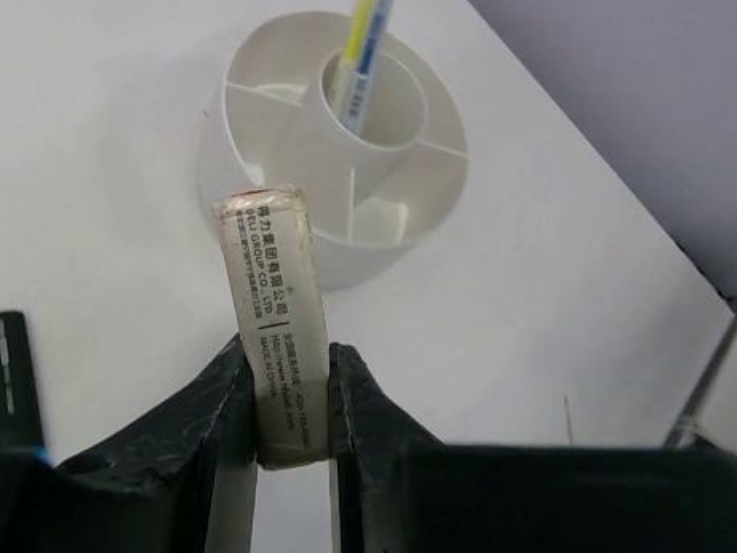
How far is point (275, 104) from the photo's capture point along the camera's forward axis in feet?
1.082

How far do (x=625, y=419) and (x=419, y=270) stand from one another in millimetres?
199

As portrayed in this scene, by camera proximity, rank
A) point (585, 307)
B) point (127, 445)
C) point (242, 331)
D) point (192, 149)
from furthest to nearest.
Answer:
point (585, 307) → point (192, 149) → point (242, 331) → point (127, 445)

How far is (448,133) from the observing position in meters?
0.376

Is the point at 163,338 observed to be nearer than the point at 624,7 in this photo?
Yes

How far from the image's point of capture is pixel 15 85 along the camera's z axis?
36.0 cm

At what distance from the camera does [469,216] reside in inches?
19.13

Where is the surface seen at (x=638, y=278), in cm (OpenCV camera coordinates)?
(22.8, 0.2, 54.8)

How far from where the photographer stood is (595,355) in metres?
0.496

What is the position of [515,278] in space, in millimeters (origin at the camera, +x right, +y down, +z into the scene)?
(111, 2, 485)

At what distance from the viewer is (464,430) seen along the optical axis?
0.420 meters

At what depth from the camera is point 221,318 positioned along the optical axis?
370 millimetres

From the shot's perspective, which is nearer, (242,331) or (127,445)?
(127,445)

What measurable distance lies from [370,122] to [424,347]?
15.7 centimetres

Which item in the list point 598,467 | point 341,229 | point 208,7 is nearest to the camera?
point 598,467

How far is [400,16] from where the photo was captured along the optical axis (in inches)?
20.74

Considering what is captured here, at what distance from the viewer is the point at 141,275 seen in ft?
1.170

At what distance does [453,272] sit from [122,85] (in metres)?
0.259

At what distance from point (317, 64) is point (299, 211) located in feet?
1.002

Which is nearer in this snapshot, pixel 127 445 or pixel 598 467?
pixel 598 467

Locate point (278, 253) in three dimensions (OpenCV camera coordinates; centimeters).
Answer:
(-1.7, -0.4, 11.7)

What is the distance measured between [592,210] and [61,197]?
0.420 meters

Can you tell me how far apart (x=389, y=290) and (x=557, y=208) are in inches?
7.35
